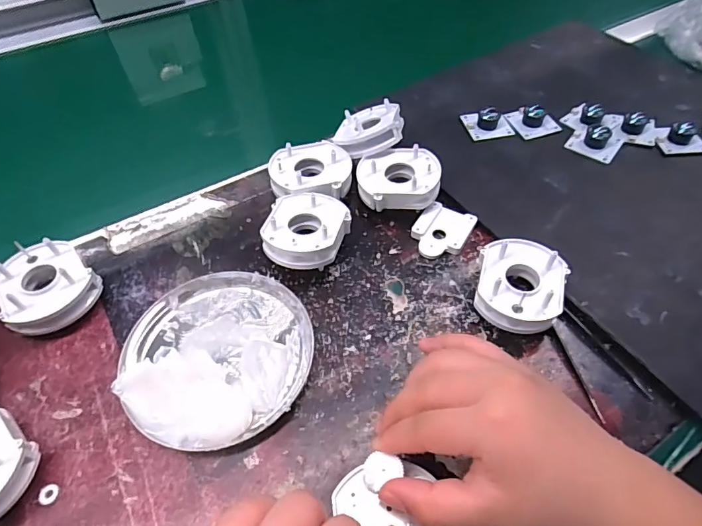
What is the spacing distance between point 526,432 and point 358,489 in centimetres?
9.0

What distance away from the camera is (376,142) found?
0.40m

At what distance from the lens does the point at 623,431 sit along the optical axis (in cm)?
28.0

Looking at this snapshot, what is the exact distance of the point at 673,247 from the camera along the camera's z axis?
35.8 centimetres

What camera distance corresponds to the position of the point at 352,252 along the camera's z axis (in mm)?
374

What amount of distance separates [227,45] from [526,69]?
555mm

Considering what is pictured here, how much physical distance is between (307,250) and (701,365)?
0.28m

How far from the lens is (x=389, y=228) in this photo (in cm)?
39.0

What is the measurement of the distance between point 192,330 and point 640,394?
0.31 meters

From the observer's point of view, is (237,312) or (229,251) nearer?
(237,312)

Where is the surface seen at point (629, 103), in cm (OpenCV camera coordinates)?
(29.4, -16.9, 46.8)

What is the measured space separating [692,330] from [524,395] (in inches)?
7.67

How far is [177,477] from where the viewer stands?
0.905 feet

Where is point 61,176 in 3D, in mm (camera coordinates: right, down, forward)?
(-558, -167, 885)

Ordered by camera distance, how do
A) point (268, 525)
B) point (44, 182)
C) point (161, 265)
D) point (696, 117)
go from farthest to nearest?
point (44, 182), point (696, 117), point (161, 265), point (268, 525)

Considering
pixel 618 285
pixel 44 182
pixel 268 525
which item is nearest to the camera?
pixel 268 525

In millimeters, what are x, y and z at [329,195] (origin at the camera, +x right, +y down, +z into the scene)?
(-18, -57, 382)

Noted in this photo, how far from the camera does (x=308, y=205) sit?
1.201 ft

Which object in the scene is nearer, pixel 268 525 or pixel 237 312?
pixel 268 525

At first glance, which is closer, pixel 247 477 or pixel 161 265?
pixel 247 477

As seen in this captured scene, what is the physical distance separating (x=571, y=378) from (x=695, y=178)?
25.3 centimetres

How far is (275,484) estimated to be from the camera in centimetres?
27.0

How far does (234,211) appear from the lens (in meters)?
0.41
